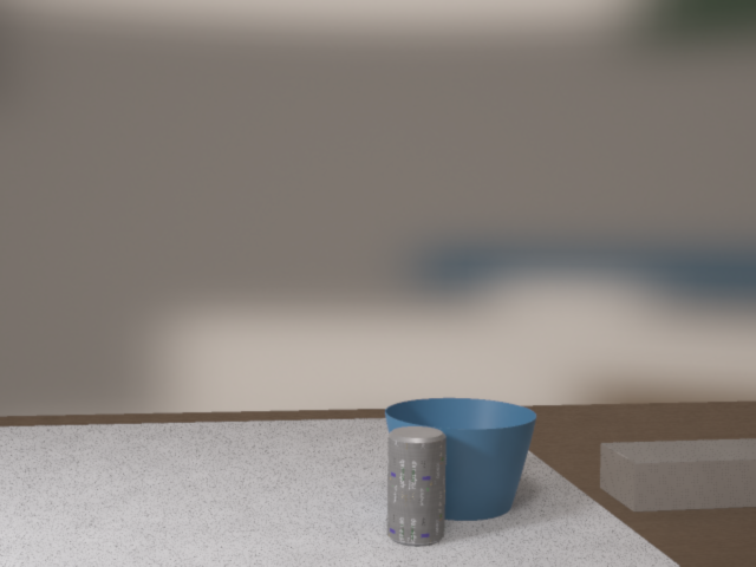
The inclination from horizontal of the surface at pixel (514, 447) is 77°.
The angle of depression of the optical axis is 3°.
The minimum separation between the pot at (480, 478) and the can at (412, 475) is 0.8 centimeters.
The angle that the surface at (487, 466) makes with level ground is 76°.
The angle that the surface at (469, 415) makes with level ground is 78°.
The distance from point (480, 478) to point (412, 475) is 11.6 centimeters.
